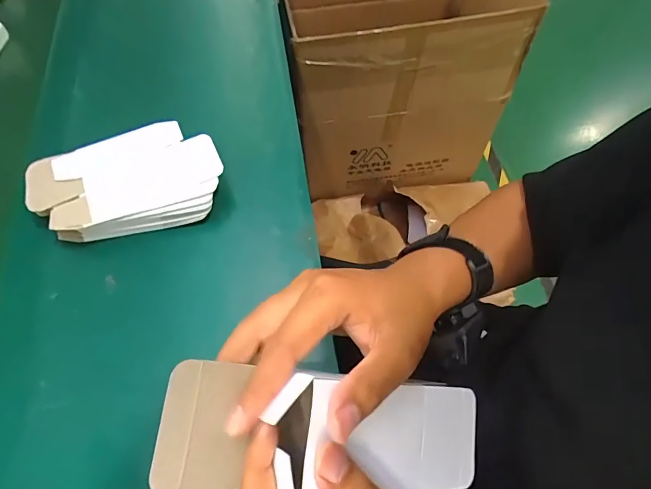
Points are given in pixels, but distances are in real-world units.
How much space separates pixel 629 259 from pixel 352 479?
0.210 m

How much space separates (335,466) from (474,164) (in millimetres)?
1227

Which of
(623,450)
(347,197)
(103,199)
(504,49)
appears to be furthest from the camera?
(347,197)

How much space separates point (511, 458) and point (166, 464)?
0.220 m

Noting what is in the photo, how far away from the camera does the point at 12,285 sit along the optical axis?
44.0 centimetres

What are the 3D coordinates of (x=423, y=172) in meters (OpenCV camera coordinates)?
(0.295, -0.217, 1.223)

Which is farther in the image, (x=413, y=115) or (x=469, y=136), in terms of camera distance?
(x=469, y=136)

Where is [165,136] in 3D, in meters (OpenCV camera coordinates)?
(-0.185, -0.124, 0.469)

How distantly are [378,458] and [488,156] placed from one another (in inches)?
55.41

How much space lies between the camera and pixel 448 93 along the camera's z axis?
0.975m

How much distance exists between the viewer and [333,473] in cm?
18.8

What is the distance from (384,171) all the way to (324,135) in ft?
0.784

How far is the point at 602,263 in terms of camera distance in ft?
0.870

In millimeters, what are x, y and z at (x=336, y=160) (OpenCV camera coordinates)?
(30, -230, 1123)

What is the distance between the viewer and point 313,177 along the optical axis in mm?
1175

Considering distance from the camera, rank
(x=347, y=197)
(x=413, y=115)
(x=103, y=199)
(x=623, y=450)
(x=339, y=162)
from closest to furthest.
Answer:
(x=623, y=450) < (x=103, y=199) < (x=413, y=115) < (x=339, y=162) < (x=347, y=197)

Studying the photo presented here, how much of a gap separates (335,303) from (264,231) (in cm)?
25.9

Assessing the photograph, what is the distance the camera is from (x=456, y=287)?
0.292 metres

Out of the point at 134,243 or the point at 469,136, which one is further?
the point at 469,136

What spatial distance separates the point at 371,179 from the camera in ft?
3.967

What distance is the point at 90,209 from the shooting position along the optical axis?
42.6cm

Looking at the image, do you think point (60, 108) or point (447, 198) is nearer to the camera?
point (60, 108)

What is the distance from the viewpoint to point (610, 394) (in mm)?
255
